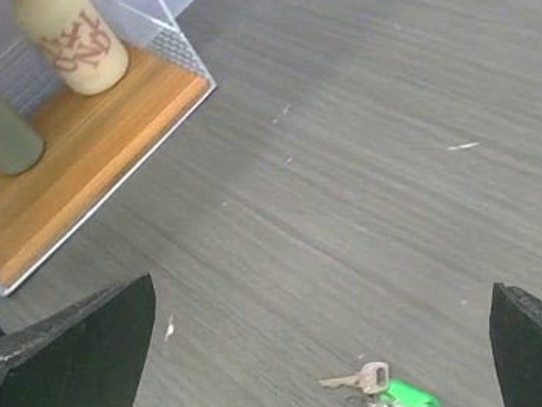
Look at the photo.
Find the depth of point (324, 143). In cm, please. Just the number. 56.4
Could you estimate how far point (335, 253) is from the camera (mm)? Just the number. 492
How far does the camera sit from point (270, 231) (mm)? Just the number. 529
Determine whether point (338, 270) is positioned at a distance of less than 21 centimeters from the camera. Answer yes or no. no
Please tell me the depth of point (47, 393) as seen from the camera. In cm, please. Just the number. 9.8
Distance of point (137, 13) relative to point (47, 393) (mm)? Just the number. 614
